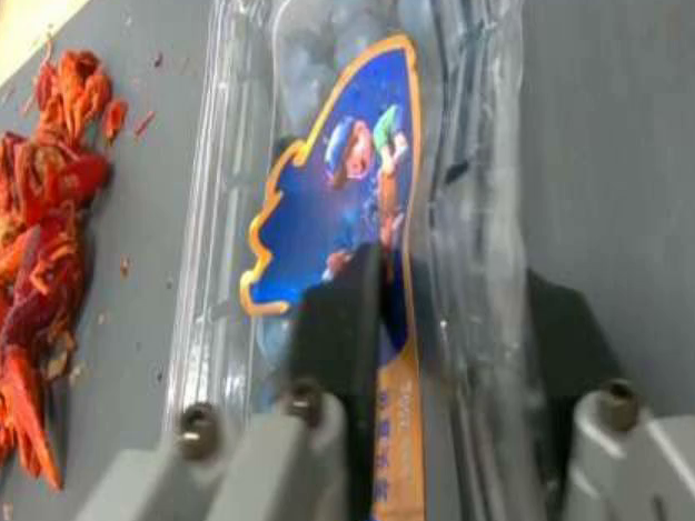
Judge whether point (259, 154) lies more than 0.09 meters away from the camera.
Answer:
yes
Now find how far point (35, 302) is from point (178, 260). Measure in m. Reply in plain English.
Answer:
The real-world distance between point (178, 260) and point (35, 302) is approximately 0.074 meters.
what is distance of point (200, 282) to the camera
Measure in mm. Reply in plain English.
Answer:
The z-distance from the camera to point (200, 282) is 207 millimeters.
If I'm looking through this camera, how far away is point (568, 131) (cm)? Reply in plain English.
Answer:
The distance between the lens and point (568, 131) is 13.4 centimeters.
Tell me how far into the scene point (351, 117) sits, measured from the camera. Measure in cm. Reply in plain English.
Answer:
From where the picture was taken, point (351, 117) is about 15.5 centimeters away.
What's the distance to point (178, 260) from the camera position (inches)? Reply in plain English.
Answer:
The range from the camera to point (178, 260) is 9.0 inches.
